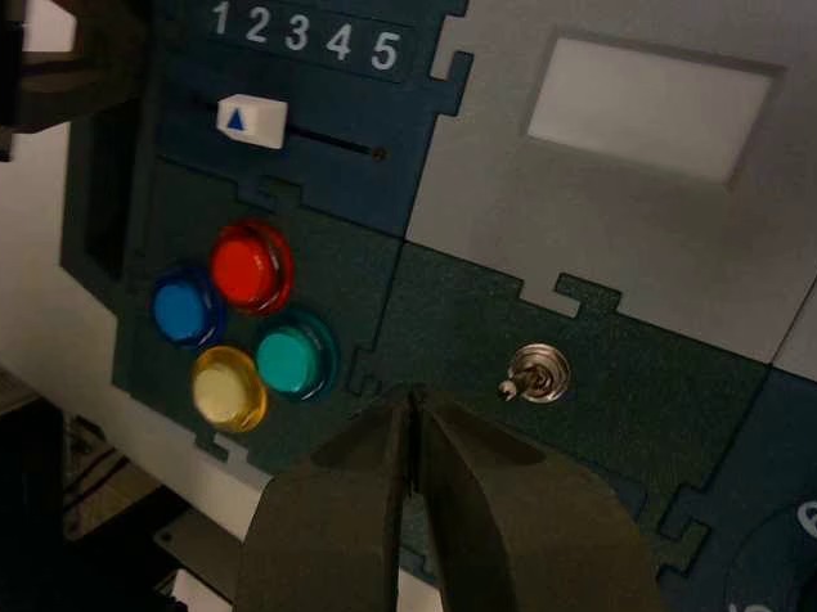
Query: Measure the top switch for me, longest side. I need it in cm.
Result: Approximately 2.0 centimetres.
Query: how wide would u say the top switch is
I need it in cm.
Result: Approximately 1.4 centimetres.
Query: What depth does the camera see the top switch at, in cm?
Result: Approximately 16.2 centimetres.
